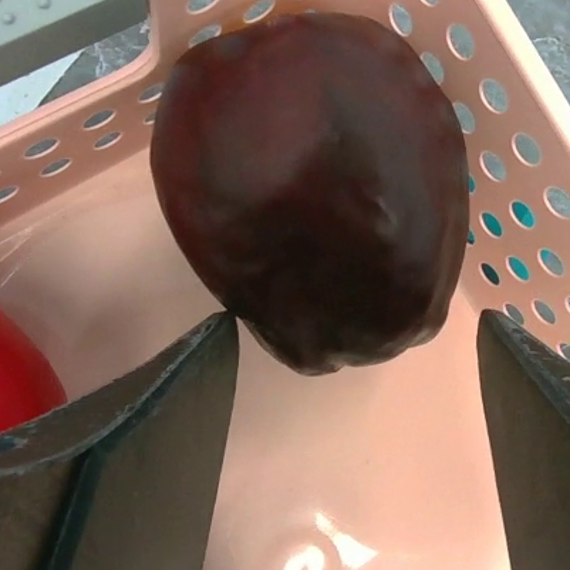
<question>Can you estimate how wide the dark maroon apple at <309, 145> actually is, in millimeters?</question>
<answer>Roughly 69 mm.</answer>
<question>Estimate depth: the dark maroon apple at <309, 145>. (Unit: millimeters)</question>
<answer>Roughly 124 mm.</answer>
